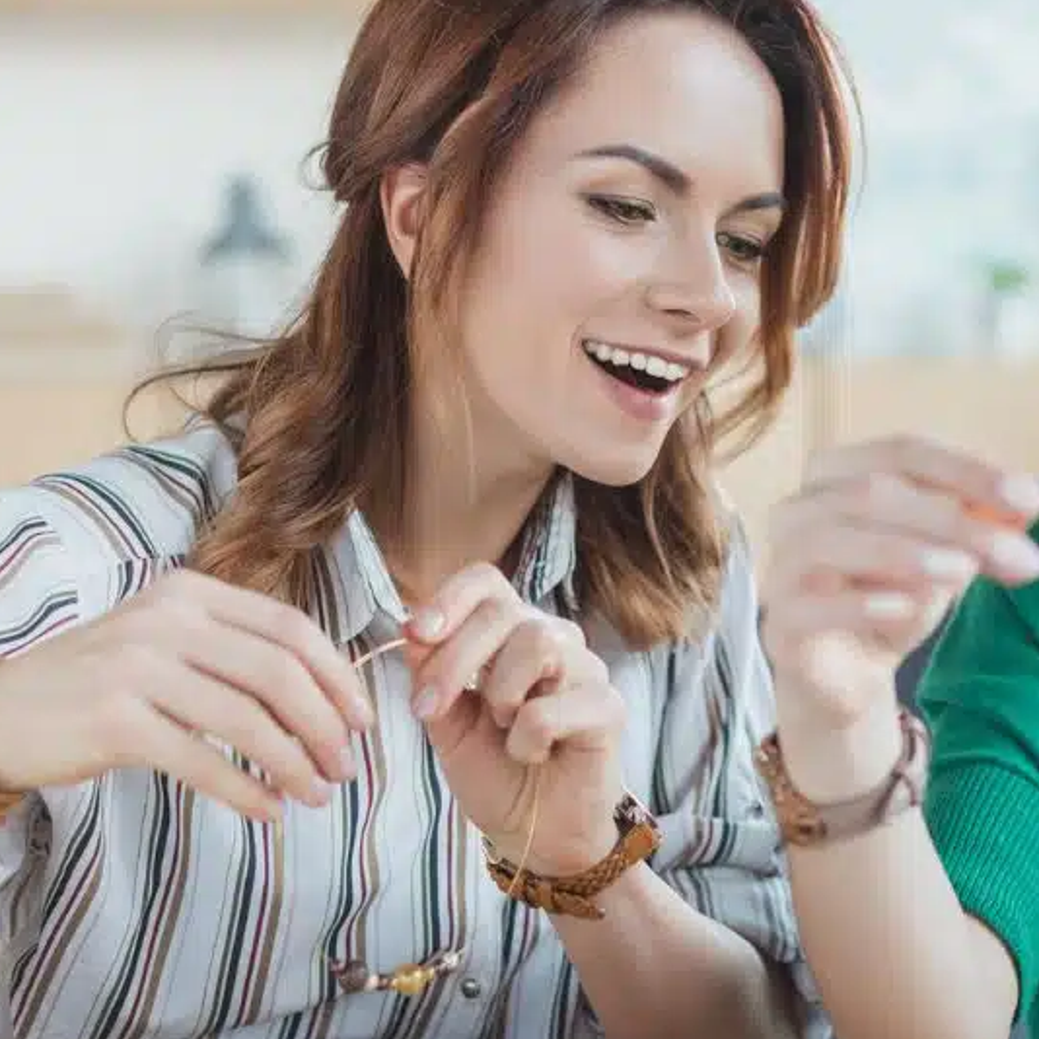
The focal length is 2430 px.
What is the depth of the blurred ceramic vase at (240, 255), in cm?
307.6
